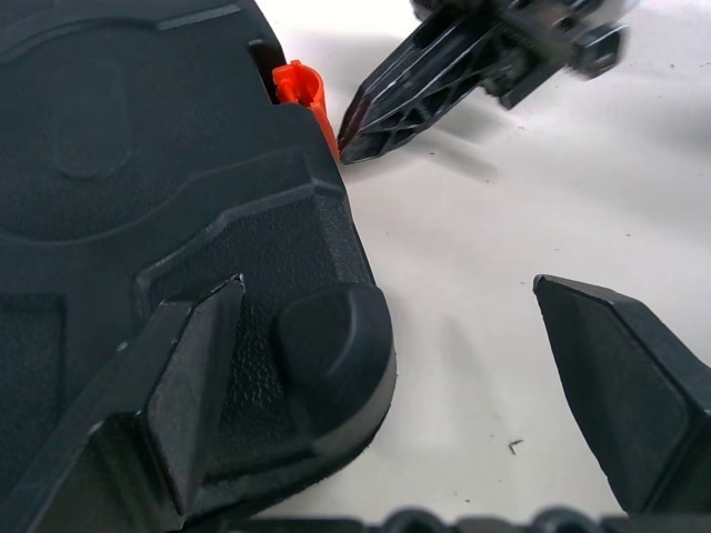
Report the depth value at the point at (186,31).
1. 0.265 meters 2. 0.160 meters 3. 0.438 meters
2
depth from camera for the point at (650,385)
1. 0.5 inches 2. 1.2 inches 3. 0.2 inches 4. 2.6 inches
4
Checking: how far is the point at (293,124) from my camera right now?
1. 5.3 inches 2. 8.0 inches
1
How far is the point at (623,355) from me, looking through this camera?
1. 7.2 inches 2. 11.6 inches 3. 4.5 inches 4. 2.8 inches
4
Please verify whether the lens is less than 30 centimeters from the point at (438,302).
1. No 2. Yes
2
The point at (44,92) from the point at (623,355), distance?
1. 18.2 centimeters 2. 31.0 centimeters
1
